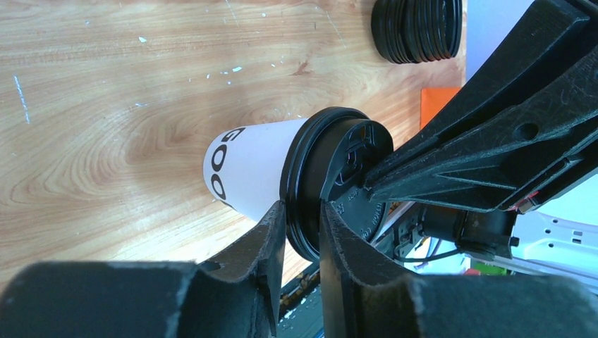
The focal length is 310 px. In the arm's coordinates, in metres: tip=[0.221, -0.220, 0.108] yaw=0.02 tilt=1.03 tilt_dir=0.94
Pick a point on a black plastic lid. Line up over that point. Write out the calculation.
Black plastic lid: at (341, 144)
Where the gripper would land: (255, 195)
Gap right in the image ≈ 0.014 m
Gap up in the image ≈ 0.032 m
Image right, in the arm's axes = (cos(yaw), sin(yaw)) = (cos(0.02), sin(0.02)) = (1.000, 0.020)
Image up, in the arm's axes = (-sin(yaw), cos(yaw)) = (-0.020, 1.000)
Move = gap right × image right + gap up × image up = 0.014 × (1.000, 0.020) + 0.032 × (-0.020, 1.000) = (0.013, 0.032) m
Target = tip + move = (0.221, -0.220) + (0.013, 0.032) = (0.234, -0.188) m
Distance to move = √(0.013² + 0.032²) = 0.035 m
Already lined up (within 0.02 m)? 0.035 ≥ 0.02, so no
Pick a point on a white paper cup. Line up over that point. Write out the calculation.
White paper cup: at (245, 154)
Where the gripper would land: (255, 195)
Gap right in the image ≈ 0.003 m
Gap up in the image ≈ 0.023 m
Image right, in the arm's axes = (cos(yaw), sin(yaw)) = (cos(0.02), sin(0.02)) = (1.000, 0.020)
Image up, in the arm's axes = (-sin(yaw), cos(yaw)) = (-0.020, 1.000)
Move = gap right × image right + gap up × image up = 0.003 × (1.000, 0.020) + 0.023 × (-0.020, 1.000) = (0.003, 0.023) m
Target = tip + move = (0.221, -0.220) + (0.003, 0.023) = (0.224, -0.197) m
Distance to move = √(0.003² + 0.023²) = 0.023 m
Already lined up (within 0.02 m)? 0.023 ≥ 0.02, so no
